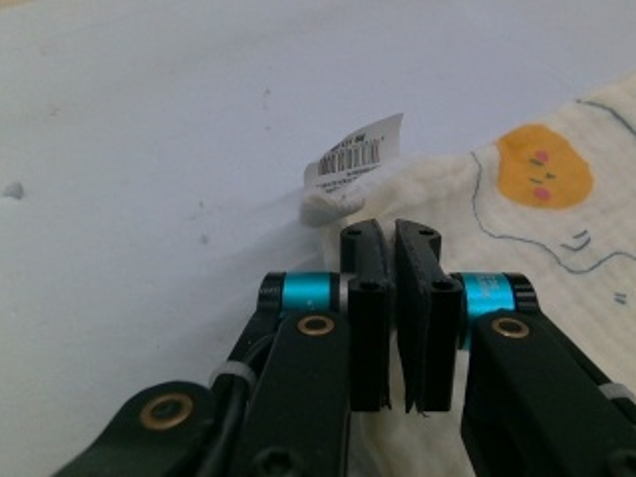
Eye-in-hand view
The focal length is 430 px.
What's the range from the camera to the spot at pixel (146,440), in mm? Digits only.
52
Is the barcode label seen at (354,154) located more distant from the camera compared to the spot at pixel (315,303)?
Yes
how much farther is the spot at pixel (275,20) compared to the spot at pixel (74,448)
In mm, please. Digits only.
81
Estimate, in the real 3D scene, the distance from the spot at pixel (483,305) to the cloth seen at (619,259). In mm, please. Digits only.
76
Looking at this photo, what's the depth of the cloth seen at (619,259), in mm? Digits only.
124
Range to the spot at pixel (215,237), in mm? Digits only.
125
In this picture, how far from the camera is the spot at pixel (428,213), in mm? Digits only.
117
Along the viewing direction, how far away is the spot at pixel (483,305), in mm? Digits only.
77
